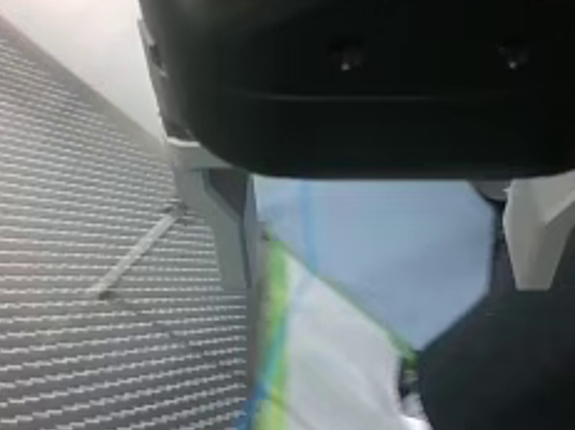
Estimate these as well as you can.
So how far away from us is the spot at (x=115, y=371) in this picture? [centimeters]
64.1 cm.
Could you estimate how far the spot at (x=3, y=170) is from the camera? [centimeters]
73.7 cm.
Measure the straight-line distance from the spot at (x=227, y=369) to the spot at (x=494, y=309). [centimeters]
52.7 cm.
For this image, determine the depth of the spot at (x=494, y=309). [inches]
44.9 in.
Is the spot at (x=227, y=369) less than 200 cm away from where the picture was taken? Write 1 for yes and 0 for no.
1
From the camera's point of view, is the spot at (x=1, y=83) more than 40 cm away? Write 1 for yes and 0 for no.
1
